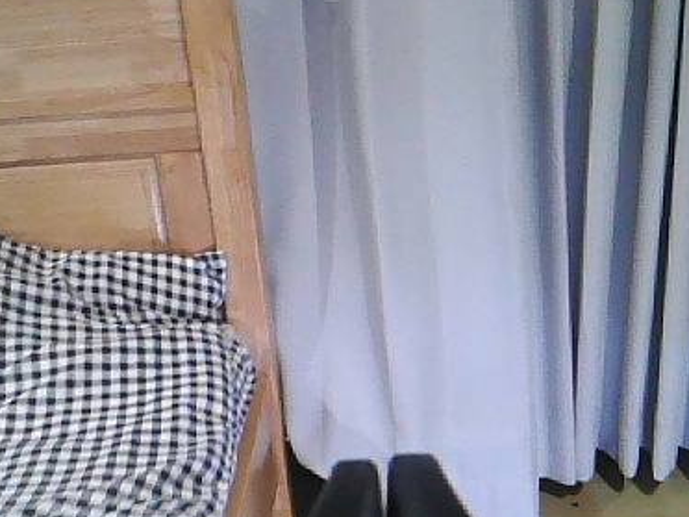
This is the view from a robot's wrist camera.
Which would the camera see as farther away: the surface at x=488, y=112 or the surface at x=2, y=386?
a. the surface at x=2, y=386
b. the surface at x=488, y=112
b

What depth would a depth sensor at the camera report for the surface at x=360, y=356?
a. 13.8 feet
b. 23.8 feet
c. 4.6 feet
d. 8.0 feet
c

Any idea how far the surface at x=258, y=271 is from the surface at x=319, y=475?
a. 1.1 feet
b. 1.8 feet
a

